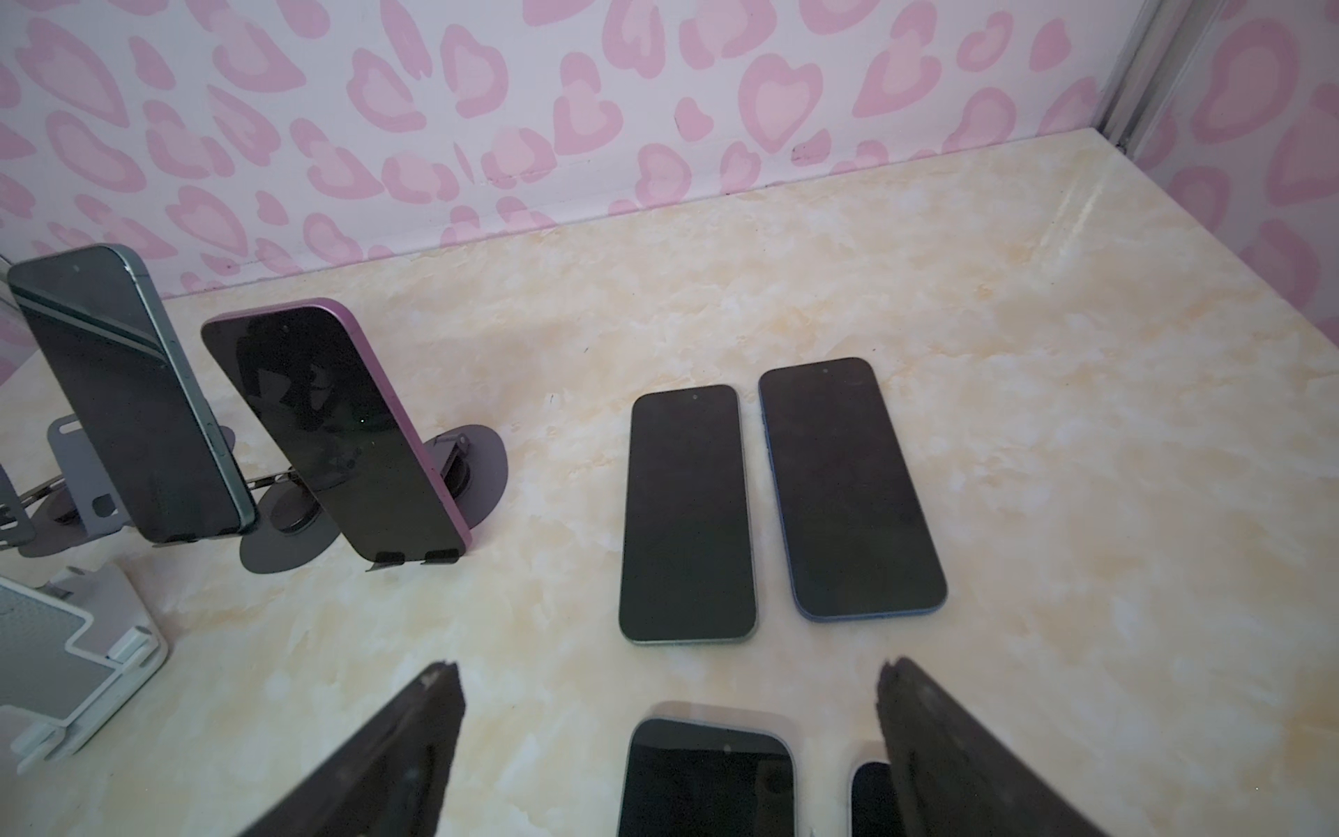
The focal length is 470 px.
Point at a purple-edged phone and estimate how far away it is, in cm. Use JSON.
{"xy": [295, 356], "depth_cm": 20.5}
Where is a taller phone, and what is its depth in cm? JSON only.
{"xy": [862, 556], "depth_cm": 23.4}
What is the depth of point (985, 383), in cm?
28.5
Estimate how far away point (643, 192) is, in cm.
48.5
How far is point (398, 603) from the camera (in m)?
0.27
